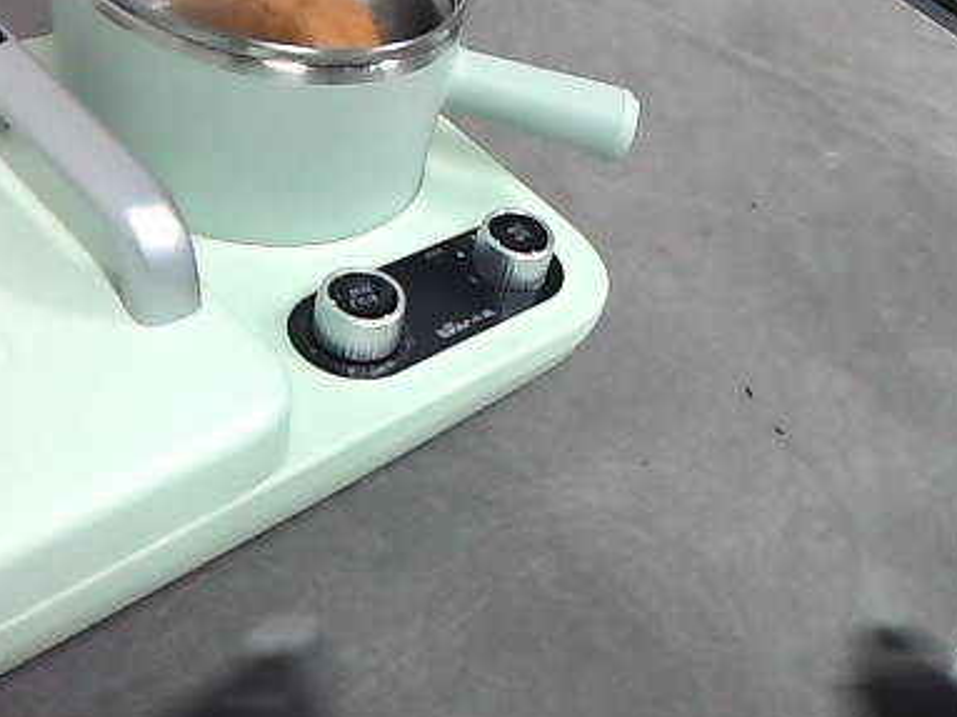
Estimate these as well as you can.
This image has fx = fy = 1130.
The potato is the target; the vertical direction the steamer needs to travel in the image is up.
The steamer is, relative to the gripper in this image, on the left.
to line up with the gripper, the potato should go in the frame to the right.
